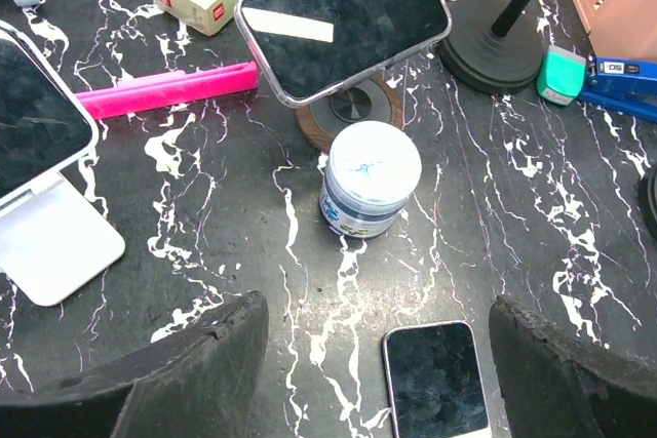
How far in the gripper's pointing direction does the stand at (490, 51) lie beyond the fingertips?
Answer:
34.1 cm more.
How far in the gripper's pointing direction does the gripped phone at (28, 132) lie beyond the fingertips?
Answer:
11.6 cm more.
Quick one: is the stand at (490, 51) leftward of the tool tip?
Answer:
no
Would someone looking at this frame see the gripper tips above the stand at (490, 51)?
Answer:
No.
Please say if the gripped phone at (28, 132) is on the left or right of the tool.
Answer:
For the gripped phone at (28, 132), it's left.
